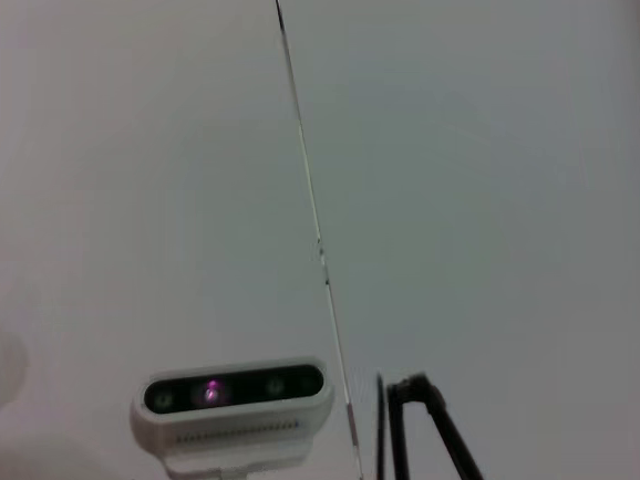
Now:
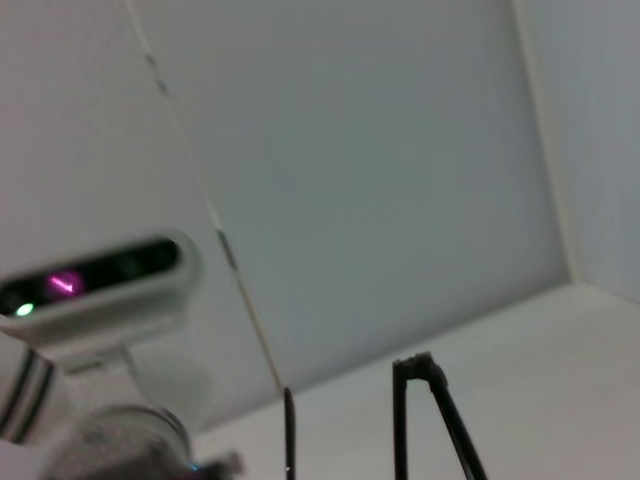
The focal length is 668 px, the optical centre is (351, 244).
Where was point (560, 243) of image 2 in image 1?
out of view
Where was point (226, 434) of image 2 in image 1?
out of view
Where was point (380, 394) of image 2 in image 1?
out of view
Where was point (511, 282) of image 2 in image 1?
out of view
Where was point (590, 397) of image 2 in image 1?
out of view
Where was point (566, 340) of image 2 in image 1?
out of view
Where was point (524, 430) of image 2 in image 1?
out of view
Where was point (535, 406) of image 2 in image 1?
out of view
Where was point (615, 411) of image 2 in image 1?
out of view
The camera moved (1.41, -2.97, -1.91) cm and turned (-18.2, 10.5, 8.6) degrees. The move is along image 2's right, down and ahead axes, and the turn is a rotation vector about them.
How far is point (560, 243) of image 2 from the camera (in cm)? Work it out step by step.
Same point in image 1: out of view, so can't triangulate
Depth by eye ≈ 81.0 cm
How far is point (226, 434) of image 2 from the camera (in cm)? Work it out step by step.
Same point in image 1: out of view, so can't triangulate
Depth by eye ≈ 73.4 cm
